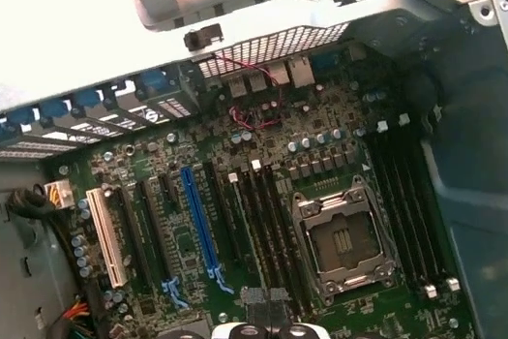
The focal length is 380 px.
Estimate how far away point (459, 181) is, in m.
0.31
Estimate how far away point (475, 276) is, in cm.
31.5
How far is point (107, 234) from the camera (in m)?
0.32
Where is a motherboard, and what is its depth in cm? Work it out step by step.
Pixel: (288, 196)
Opposite edges: (101, 293), (433, 198)
Span in the image = √((433 − 101)² + (293 − 198)²) = 345 px
True span ≈ 30.6 cm
Depth = focal length × true span / span in the image = 380 × 30.6 / 345 = 33.7 cm
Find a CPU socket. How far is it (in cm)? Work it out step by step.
Pixel: (343, 242)
Opposite edges: (329, 195), (358, 286)
Span in the image = √((358 − 329)² + (286 − 195)²) = 96 px
True span ≈ 8.3 cm
Depth = focal length × true span / span in the image = 380 × 8.3 / 96 = 32.9 cm
